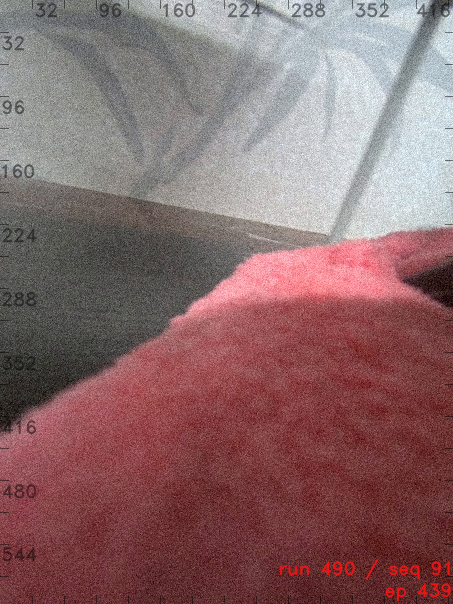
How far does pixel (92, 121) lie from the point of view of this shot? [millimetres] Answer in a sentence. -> The range from the camera to pixel (92, 121) is 321 millimeters.
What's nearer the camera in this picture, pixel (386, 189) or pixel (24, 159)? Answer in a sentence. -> Between pixel (386, 189) and pixel (24, 159), the one more in the foreground is pixel (24, 159).
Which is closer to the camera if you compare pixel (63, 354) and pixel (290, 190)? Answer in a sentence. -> Between pixel (63, 354) and pixel (290, 190), the one more in the foreground is pixel (63, 354).
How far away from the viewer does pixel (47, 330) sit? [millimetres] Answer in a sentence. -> By my estimate, pixel (47, 330) is 79 millimeters from the camera.
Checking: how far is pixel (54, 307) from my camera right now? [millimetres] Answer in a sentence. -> The distance between the camera and pixel (54, 307) comes out to 91 millimeters.
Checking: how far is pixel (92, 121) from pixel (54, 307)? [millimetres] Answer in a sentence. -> The 3D distance between pixel (92, 121) and pixel (54, 307) comes to 330 millimeters.
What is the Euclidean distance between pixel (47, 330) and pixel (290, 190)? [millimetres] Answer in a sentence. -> The segment joining pixel (47, 330) and pixel (290, 190) has a length of 416 millimeters.
